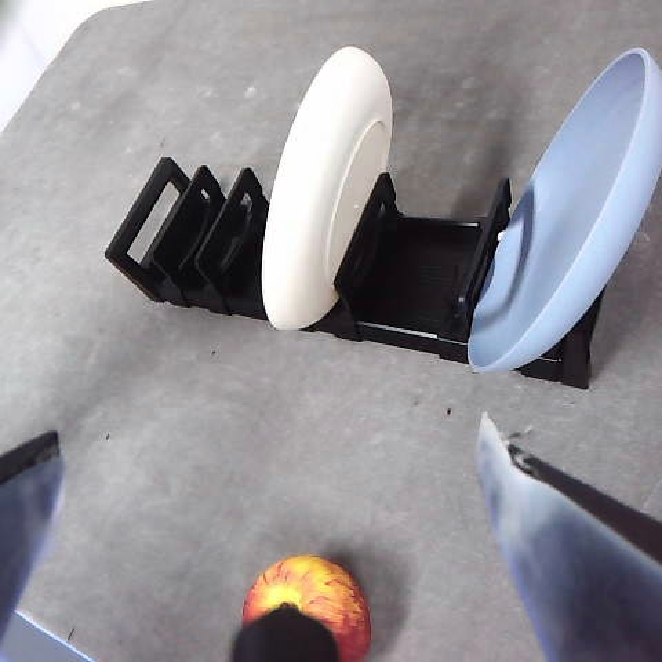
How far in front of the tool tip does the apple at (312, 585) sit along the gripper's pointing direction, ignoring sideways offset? 16.4 cm
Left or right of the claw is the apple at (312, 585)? right
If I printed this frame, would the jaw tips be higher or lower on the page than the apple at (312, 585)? higher
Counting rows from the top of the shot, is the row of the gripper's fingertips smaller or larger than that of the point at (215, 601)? smaller
